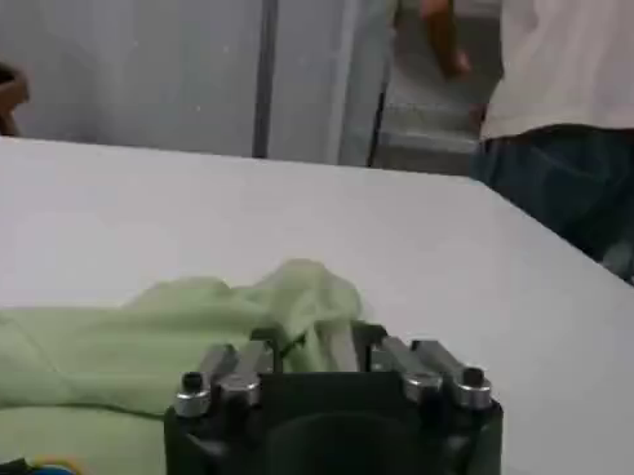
How far is the point at (373, 114) from where the picture was taken?
44.6 inches.
Would you say the point at (305, 214) or the point at (382, 90) is farther from the camera?
The point at (382, 90).
In this picture, how far from the camera is the point at (221, 90)?
68.5 inches.
What is the depth value of the point at (213, 143)?
71.8 inches.
Work out how far the point at (444, 90) is from the camera's viewpoint.
58.6 inches.
Determine the distance from the point at (444, 90) to the point at (221, 90).
34.3 inches.
At what distance from the camera does the point at (532, 382) appear?
10.5 inches.
